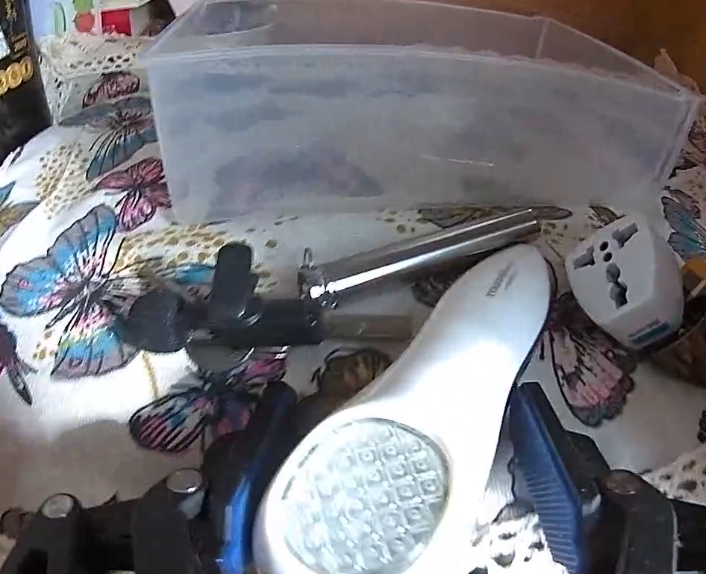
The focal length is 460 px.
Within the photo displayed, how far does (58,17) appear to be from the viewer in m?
0.237

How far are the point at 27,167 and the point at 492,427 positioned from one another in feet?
0.897

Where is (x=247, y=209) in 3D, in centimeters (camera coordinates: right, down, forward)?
(-4.4, -3.2, 18.4)

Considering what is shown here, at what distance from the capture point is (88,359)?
130 millimetres

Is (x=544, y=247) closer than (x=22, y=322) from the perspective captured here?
No

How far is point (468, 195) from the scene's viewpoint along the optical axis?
19.9 cm

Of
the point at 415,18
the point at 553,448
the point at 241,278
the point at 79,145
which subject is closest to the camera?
the point at 553,448

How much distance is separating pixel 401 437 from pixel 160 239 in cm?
13.1

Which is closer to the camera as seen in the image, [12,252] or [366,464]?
[366,464]

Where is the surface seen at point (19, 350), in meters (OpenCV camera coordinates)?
(-0.116, 0.022, 0.127)

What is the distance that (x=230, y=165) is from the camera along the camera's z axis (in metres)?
0.168

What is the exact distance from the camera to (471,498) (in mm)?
79

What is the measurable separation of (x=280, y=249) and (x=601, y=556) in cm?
14.6

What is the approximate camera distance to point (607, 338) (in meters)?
0.148

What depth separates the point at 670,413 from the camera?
0.397 ft

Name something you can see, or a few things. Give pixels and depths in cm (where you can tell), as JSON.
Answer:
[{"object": "clear plastic box", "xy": [407, 124]}, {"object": "white travel adapter", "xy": [625, 284], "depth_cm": 12.8}, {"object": "metal rod", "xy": [428, 251], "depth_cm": 16.2}, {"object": "white handheld lamp", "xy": [407, 445], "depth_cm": 8.5}]

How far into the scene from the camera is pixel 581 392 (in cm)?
13.0

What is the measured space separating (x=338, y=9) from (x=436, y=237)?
195 millimetres
